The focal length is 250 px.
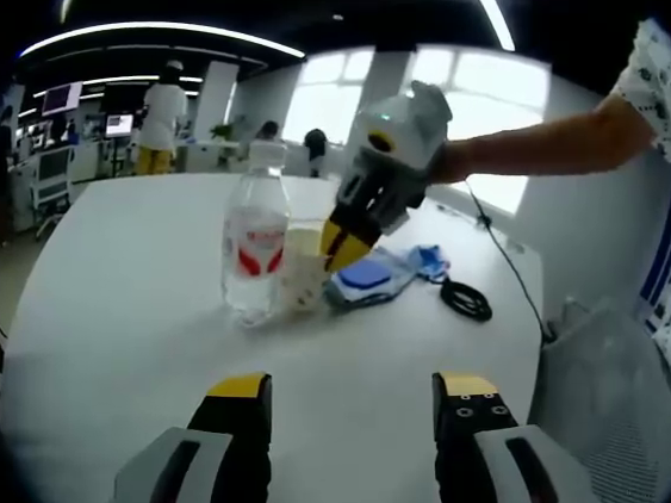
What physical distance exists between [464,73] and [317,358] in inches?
126.51

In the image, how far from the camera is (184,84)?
4266mm

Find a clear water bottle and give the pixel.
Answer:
[256, 244]

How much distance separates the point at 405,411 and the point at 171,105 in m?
2.84

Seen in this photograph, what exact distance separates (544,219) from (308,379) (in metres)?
2.53

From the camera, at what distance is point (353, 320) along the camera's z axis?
0.30 m

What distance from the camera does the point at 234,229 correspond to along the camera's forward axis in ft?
0.67

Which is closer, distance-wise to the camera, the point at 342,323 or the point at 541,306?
the point at 342,323

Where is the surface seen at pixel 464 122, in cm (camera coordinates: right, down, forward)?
(137.1, -143.4, 223.6)

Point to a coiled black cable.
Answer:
(465,300)

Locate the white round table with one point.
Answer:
(119, 322)

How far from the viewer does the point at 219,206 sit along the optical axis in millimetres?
567

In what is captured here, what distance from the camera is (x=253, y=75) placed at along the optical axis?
4837 millimetres

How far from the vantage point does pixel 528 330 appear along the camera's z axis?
0.37 m

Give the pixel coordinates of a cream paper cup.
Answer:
[300, 267]

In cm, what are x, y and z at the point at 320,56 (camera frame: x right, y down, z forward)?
(-30.8, -345.2, 349.0)

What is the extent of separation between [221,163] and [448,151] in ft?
10.76

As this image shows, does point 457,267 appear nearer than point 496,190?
Yes

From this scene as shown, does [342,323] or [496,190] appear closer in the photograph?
[342,323]

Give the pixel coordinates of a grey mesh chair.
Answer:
(608, 393)

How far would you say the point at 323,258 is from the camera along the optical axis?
255 mm

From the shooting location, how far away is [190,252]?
0.35 meters
